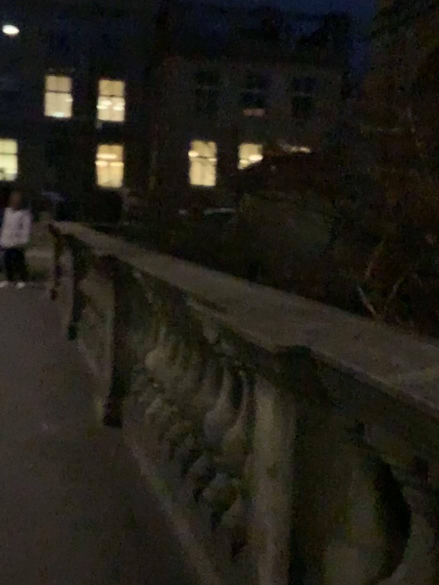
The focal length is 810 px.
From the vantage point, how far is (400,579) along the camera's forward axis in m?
1.55

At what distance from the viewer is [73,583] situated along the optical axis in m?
2.73

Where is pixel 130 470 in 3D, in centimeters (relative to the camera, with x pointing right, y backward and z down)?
(-44, -398, 89)

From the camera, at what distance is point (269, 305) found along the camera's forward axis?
82.6 inches

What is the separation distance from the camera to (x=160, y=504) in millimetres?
3400

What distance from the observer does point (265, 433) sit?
1.87 m

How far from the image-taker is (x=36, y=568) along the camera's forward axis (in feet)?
9.30

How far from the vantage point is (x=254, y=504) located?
6.29 ft

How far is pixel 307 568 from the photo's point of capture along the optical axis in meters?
1.84

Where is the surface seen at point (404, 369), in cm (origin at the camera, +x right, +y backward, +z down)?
(32, -140, 13)

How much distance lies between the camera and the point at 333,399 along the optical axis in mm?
1706

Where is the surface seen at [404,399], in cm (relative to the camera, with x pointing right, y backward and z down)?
(29, -128, 17)
